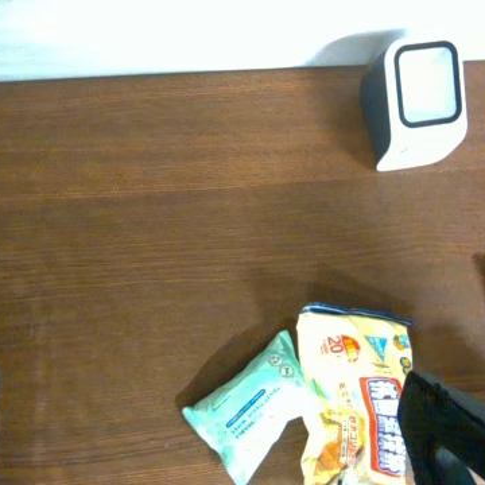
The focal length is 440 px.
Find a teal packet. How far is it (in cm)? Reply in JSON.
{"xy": [241, 416], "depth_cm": 41.2}
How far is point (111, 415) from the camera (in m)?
0.431
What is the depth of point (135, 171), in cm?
49.1
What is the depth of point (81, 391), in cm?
43.4
